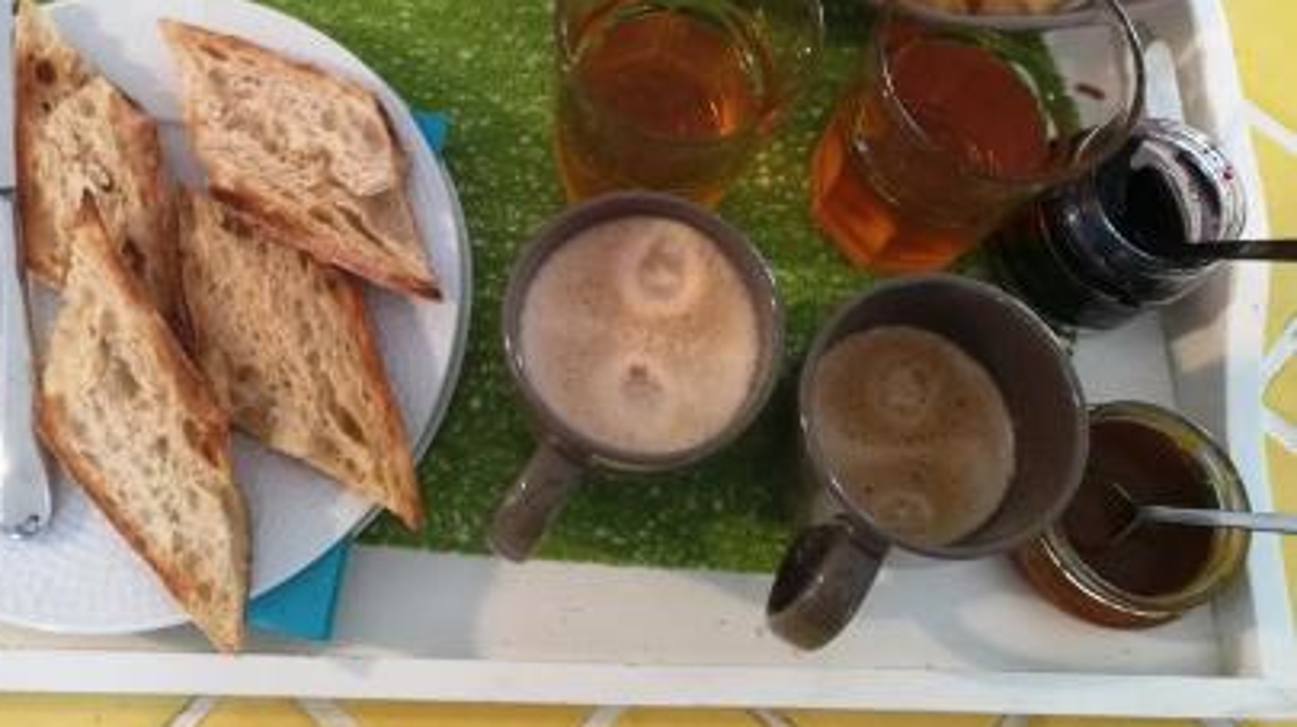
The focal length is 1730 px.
What depth would a depth sensor at the camera report for the white plate @ (78, 533) in cm? Reply in plain English.
It's roughly 59.4 cm from the lens.
camera to the metal cutlery @ (1, 180) distance pls
(Unit: cm) Reply in plain English.
Estimated at 63.5 cm.
Please estimate how far the white plate @ (78, 533) lies from the green grass-like placemat @ (507, 180). (Unit: cm) Reply in plain English.
Approximately 20.8 cm.
